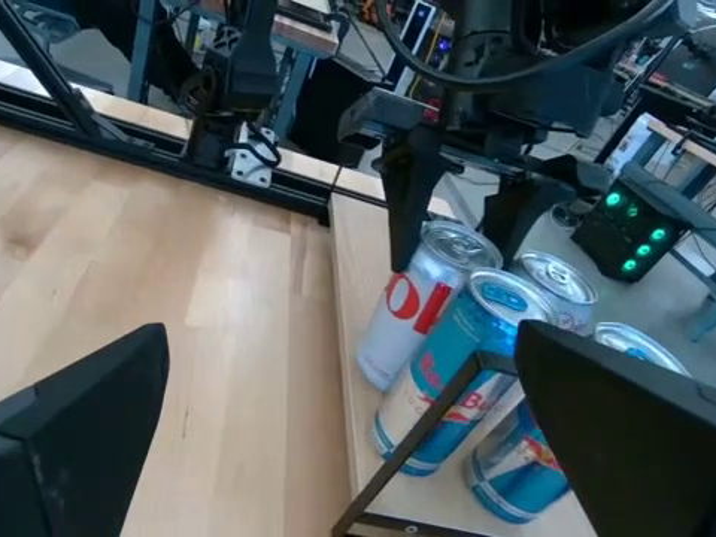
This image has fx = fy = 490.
### distance gripper fingertips→the silver can located at <616, 334>?
22.5 centimeters

### Straight-line distance, gripper fingertips to the blue-tabbed can located at <515, 475>?
23.9 centimeters

